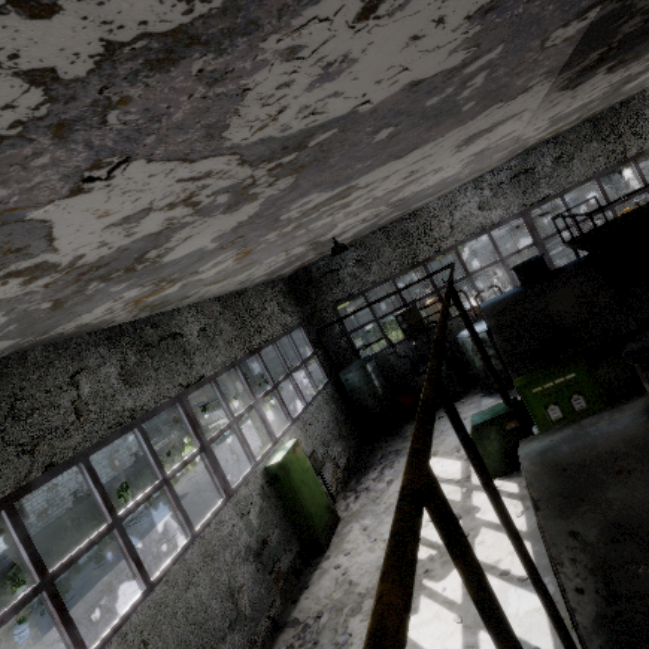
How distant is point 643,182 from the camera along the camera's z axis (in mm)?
14928

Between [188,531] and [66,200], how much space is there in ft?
25.4

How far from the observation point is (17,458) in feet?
23.9

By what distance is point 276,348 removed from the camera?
51.5ft

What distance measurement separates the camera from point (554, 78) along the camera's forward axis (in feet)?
21.3

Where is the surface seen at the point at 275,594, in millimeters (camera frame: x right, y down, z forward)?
(-965, 5595, 10809)

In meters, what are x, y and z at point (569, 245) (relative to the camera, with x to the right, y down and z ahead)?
(6.04, -1.97, 11.10)

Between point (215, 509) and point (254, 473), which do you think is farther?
point (254, 473)

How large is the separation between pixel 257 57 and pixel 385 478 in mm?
13320

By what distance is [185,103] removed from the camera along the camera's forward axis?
2.74m

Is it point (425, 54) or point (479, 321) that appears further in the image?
point (479, 321)

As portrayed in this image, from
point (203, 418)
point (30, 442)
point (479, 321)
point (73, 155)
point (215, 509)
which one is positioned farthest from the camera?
point (203, 418)

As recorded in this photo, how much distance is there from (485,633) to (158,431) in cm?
5657

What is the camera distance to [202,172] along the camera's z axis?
3915 mm

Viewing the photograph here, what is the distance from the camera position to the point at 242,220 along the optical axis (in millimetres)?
6183

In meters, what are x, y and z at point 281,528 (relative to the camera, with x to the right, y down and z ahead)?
(-0.95, 4.72, 11.92)

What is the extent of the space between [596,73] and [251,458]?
11.0 metres

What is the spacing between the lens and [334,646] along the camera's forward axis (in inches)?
354

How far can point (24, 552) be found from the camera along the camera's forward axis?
6972mm

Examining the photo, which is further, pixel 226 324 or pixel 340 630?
pixel 226 324

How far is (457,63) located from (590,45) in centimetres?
297

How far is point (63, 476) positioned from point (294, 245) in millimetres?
31374

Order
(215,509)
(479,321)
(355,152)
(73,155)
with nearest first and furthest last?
(73,155) < (355,152) < (215,509) < (479,321)
